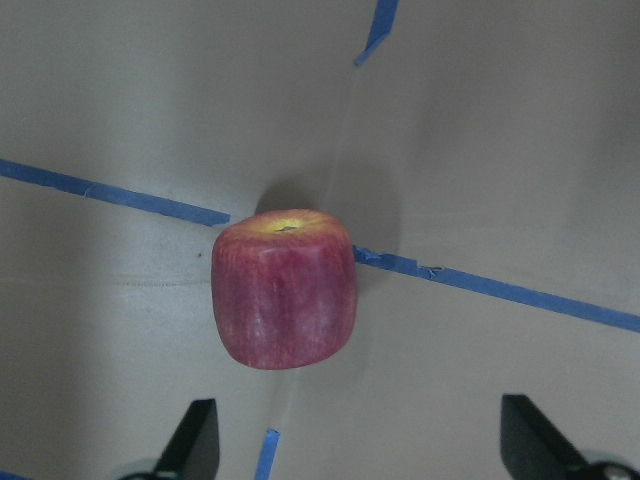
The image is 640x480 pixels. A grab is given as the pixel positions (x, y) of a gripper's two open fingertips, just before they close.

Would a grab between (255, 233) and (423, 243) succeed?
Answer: No

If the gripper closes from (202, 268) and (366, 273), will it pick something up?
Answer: Yes

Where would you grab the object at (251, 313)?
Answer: [[197, 283], [374, 285]]

